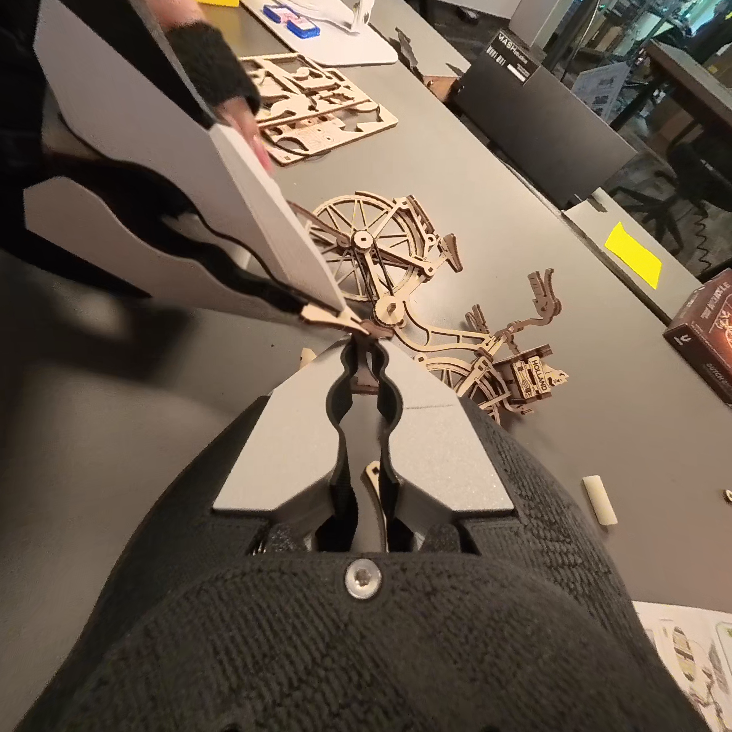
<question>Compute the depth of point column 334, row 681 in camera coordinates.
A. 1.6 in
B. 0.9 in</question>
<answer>A. 1.6 in</answer>
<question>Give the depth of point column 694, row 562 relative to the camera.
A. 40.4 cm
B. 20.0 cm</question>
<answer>B. 20.0 cm</answer>
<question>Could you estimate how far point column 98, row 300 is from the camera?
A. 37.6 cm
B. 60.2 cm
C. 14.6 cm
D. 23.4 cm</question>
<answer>C. 14.6 cm</answer>
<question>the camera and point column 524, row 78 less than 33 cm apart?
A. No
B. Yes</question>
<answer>A. No</answer>
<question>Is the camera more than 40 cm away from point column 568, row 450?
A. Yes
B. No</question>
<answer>B. No</answer>
